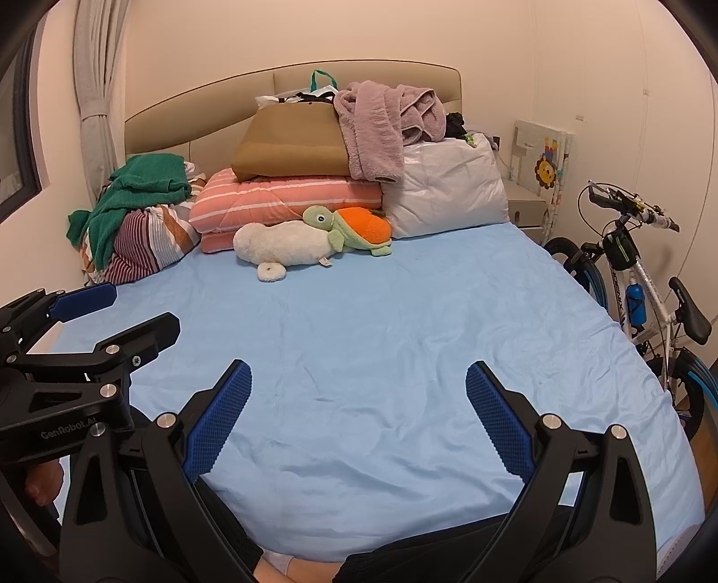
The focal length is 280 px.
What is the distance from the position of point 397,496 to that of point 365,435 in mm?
109

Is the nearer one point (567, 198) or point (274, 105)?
point (274, 105)

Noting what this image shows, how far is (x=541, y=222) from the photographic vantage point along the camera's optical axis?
1.294 meters

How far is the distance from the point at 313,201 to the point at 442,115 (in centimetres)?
50.3

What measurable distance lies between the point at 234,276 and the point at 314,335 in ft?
1.122

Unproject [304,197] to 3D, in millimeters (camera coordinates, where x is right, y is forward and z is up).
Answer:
(-162, 771, 266)

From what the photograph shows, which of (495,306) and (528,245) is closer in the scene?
(495,306)

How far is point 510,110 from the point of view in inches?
47.32

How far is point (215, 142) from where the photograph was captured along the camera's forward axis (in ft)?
3.376

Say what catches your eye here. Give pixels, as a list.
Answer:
- bicycle (637, 278)

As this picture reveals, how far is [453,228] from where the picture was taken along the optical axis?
85.8 cm

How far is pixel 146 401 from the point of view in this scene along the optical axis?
1.307 feet

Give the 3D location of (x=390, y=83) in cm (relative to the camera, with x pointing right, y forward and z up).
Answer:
(14.0, 98.5, 92.4)

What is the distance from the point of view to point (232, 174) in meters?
0.841

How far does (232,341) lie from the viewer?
53.7cm

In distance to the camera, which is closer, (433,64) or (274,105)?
(274,105)

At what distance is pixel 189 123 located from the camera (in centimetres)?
94.5

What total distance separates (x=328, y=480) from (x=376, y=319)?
0.341m
